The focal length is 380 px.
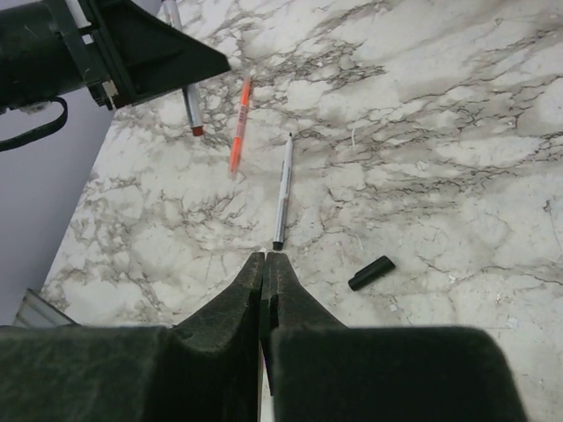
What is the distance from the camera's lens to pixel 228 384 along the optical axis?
0.052 metres

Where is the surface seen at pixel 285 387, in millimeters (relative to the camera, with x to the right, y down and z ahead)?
(0, 14, 31)

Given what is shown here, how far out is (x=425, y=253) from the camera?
0.300 metres

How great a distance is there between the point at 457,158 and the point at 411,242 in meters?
0.079

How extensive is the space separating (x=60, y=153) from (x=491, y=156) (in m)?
0.703

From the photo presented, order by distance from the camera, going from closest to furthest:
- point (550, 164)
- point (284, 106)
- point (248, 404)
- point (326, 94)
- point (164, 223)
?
point (248, 404)
point (550, 164)
point (326, 94)
point (284, 106)
point (164, 223)

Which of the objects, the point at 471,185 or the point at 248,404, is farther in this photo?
the point at 471,185

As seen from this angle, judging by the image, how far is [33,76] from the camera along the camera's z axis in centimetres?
23.9

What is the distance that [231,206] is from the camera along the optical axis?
0.450m

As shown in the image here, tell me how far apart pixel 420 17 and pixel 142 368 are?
1.425 ft

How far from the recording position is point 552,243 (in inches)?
9.95

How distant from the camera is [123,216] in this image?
585 mm

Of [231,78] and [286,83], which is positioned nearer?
[286,83]

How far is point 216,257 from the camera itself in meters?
0.437

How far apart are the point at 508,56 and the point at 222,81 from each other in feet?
1.206

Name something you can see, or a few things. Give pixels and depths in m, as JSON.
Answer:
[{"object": "orange-red pen", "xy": [240, 123], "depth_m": 0.484}, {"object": "black cap", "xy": [372, 273], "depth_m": 0.312}]

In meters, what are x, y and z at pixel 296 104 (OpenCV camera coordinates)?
(0.018, -0.124, 0.444)

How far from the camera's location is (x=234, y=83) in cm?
53.1
